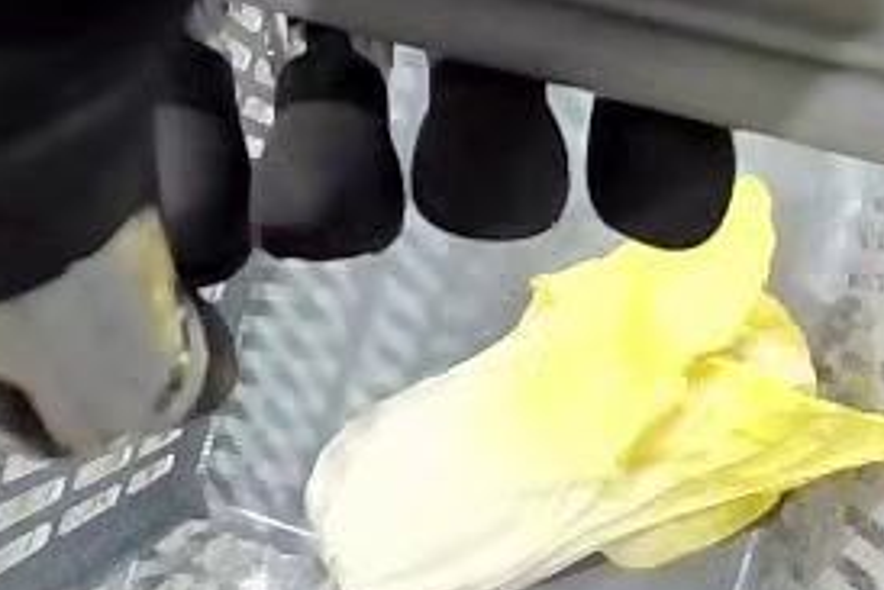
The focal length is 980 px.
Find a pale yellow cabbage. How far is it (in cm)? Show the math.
Position in the image: (608, 423)
Opposite edges: (527, 305), (656, 568)
Span in pixels = √((656 − 527)² + (568 − 305)²) = 293 px
Actual span ≈ 9.2 cm
Distance = focal length × actual span ÷ span in pixels = 980 × 9.2 ÷ 293 = 30.8 cm
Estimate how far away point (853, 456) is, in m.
0.268
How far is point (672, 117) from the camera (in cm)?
10.9
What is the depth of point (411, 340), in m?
0.380
